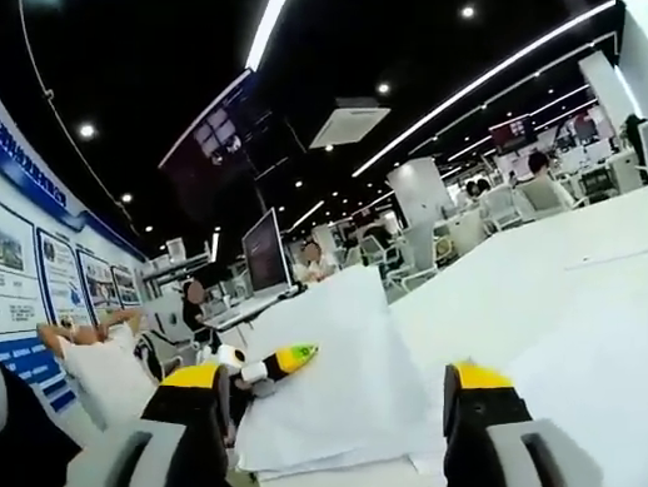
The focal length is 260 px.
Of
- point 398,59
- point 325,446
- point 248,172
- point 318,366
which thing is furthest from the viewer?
point 398,59

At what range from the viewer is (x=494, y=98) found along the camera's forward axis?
12.990ft

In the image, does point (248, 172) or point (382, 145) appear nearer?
point (248, 172)

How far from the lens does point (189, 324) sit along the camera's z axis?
2.983 metres

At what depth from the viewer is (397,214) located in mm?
5123

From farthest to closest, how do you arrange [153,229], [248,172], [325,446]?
[153,229], [248,172], [325,446]

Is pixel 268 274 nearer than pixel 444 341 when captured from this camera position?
No

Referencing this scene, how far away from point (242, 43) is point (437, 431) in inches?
108.48

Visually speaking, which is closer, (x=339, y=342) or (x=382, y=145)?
(x=339, y=342)

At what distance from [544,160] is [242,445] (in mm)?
2699

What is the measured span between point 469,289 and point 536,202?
2.016 meters

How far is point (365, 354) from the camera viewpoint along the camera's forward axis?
26.6 cm

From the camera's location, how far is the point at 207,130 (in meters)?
0.805

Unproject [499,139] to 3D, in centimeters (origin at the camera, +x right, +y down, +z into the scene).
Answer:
(192.0, -116.6, 227.2)

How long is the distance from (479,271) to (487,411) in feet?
2.226

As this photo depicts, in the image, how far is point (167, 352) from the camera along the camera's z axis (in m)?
2.308

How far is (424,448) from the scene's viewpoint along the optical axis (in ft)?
0.556

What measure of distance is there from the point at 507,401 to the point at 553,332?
27.2cm

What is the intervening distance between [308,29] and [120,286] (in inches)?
150.90

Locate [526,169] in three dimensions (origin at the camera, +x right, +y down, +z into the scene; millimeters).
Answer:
(2217, -838, 2200)

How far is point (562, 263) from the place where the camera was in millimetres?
369

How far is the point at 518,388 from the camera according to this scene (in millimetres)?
178

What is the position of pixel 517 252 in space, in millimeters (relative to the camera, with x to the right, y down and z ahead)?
(549, 22, 605)
